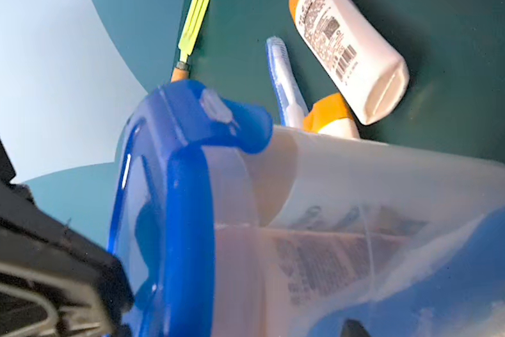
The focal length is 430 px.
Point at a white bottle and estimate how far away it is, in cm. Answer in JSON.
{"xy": [368, 72], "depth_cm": 22.0}
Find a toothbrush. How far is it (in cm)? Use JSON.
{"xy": [292, 107], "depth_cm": 30.9}
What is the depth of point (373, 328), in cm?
10.7
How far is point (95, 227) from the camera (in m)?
0.795
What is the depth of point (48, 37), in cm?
68.0
